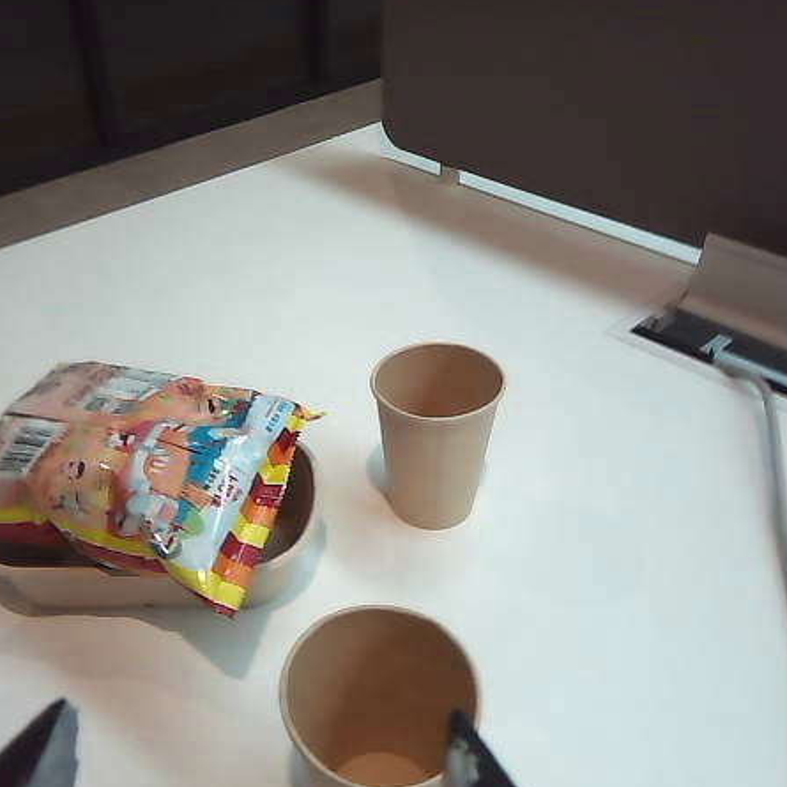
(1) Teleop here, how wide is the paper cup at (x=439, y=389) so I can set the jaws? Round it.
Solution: Approx. 6 cm
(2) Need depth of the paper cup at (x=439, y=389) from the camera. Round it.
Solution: Approx. 48 cm
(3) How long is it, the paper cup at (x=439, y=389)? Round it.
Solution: Approx. 11 cm
